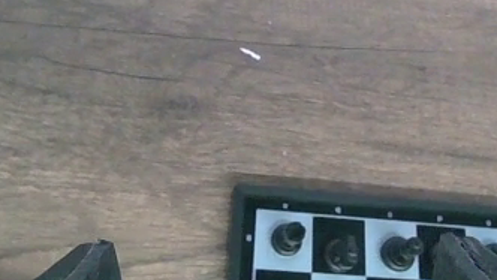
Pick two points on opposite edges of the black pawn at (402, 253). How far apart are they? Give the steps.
True size ~ 2.3 cm
Edge pixels: (380, 253), (421, 253)
Size in the image = 421 - 380 = 41 px
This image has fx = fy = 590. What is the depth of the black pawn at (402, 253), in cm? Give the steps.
Distance from the camera = focal length * true size / size in the image = 590 * 2.3 / 41 = 33.1 cm
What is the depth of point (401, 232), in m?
0.35
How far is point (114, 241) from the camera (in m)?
0.33
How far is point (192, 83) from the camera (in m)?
0.39
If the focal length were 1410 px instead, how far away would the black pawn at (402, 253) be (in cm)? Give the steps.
Distance from the camera = focal length * true size / size in the image = 1410 * 2.3 / 41 = 79.1 cm
